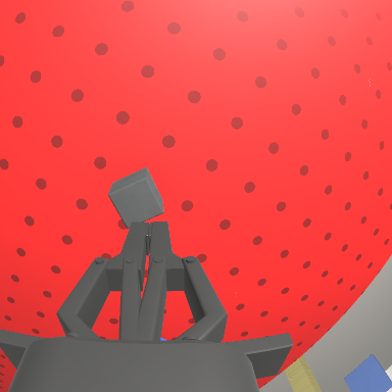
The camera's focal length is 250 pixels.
Operator: Should the TCP slide left or right to align with the block?
Robot: left
Operator: would 5 centimeters of forward travel leave the gripper short of the block
Robot: yes
